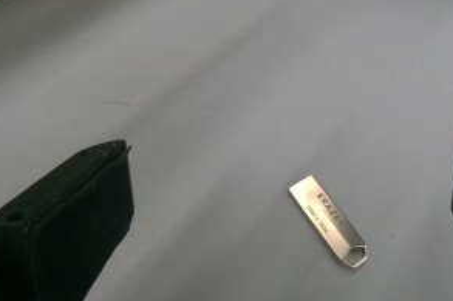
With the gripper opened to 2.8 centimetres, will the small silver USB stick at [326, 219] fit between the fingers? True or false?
true
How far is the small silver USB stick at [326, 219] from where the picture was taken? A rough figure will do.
about 0.13 metres
